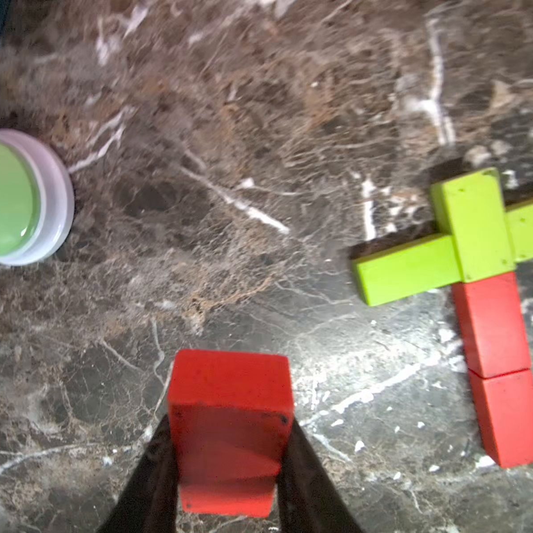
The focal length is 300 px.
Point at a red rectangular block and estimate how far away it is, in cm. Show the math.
Position in the image: (488, 298)
Edges: (483, 279), (502, 374)
Span in pixels = √((502 − 483)² + (374 − 279)²) = 97 px
True span ≈ 6.0 cm
Distance from the camera = focal length × true span ÷ span in pixels = 300 × 6.0 ÷ 97 = 18.6 cm
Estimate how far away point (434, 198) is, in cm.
19.0
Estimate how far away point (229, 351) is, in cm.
21.9
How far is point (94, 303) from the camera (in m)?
0.224
